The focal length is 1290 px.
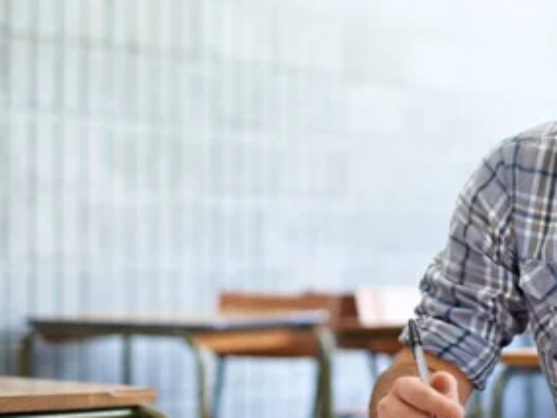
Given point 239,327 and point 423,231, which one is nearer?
point 239,327

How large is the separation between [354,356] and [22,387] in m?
3.49

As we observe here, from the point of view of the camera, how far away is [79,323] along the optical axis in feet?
13.1

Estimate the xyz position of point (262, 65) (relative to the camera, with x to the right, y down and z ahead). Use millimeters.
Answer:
(-60, -553, 4970)

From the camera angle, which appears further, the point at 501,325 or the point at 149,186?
the point at 149,186

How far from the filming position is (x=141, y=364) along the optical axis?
4559 mm

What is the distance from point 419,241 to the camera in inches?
219

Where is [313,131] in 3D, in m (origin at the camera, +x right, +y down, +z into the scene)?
(0.14, -0.31, 5.14)

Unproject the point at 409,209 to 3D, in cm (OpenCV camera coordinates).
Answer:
(56, 0, 549)

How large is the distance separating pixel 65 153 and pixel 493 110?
2.30 m

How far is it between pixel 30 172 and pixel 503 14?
260 cm

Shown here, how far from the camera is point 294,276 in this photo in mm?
5063

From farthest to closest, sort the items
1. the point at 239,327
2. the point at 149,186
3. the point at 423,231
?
the point at 423,231 > the point at 149,186 > the point at 239,327

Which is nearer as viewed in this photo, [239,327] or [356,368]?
[239,327]

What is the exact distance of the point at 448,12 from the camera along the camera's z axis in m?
5.66

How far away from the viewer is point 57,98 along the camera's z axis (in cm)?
435

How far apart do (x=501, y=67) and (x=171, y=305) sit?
7.01 feet

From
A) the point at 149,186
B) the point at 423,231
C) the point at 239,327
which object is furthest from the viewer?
the point at 423,231

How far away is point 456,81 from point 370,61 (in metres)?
0.55

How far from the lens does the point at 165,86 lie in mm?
4660

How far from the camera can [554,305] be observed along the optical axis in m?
1.53

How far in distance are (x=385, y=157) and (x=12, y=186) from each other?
5.79 feet

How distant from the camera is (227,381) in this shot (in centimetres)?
487
